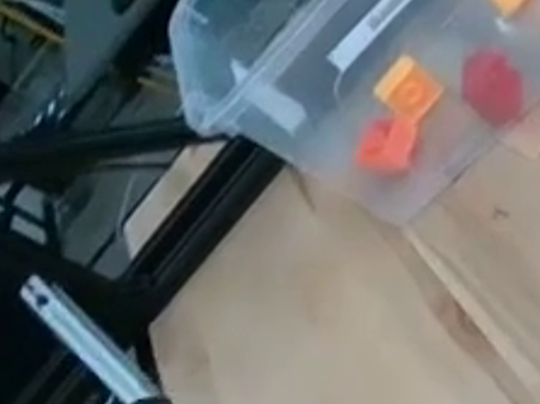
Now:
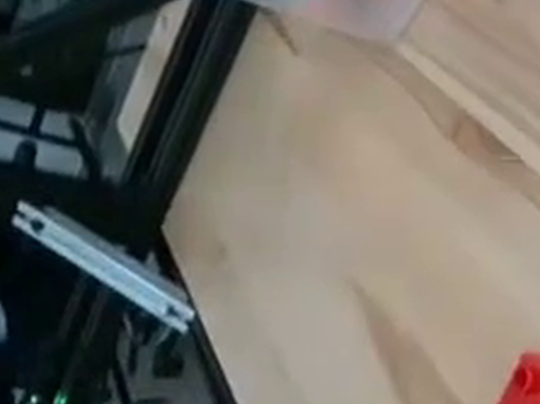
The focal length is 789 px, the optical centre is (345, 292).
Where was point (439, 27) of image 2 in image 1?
[443, 224]
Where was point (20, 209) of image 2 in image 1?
[31, 282]
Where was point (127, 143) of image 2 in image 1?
[133, 244]
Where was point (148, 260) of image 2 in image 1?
[129, 354]
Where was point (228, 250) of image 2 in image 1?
[211, 362]
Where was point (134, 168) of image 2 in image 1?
[137, 268]
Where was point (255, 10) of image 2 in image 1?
[284, 167]
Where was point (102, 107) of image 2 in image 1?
[79, 197]
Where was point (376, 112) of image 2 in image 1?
[375, 277]
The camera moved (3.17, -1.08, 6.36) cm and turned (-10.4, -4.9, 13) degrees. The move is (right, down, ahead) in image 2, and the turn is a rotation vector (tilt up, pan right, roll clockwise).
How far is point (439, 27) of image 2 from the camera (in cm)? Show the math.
Same point in image 1: (443, 224)
Lens distortion: small
Corrected for the turn = (443, 224) rotated by (10.4, 4.9, -13) degrees = (481, 45)
Disparity in x = 481 - 439 = 42 px
Pixels from centre = 481 - 345 = 136 px
Depth = (focal length * move right - pixels from centre * move ahead) / disparity = (789 * 3.17 - 136 * 6.36) / 42 = (2501.13 - 864.96) / 42 = 1636.17 / 42 = 39.0 cm
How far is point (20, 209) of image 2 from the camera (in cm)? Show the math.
Same point in image 1: (31, 282)
Lens distortion: small
Corrected for the turn = (31, 282) rotated by (10.4, 4.9, -13) degrees = (93, 203)
Disparity in x = 93 - 20 = 73 px
Pixels from centre = 93 - 345 = -252 px
Depth = (focal length * move right - pixels from centre * move ahead) / disparity = (789 * 3.17 - (-252) * 6.36) / 73 = (2501.13 - (-1602.72)) / 73 = 4103.85 / 73 = 56.2 cm
